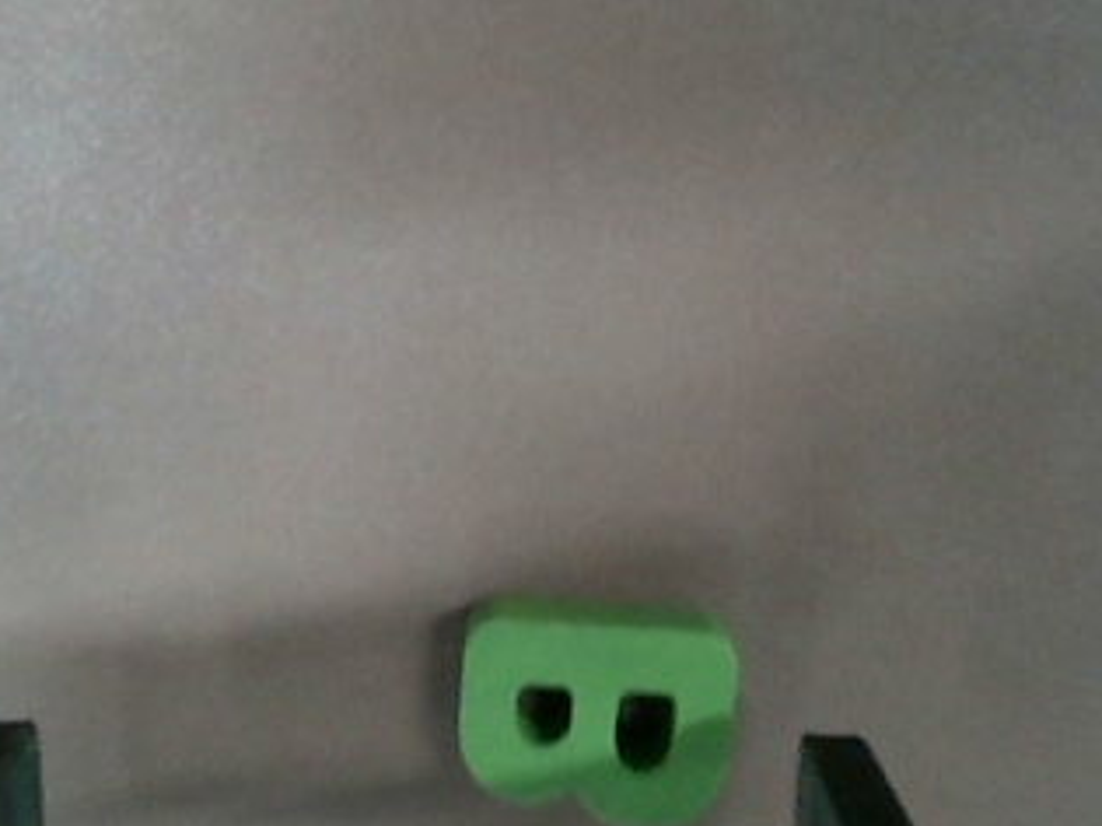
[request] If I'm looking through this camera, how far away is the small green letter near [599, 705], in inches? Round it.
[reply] The depth is 6 inches.
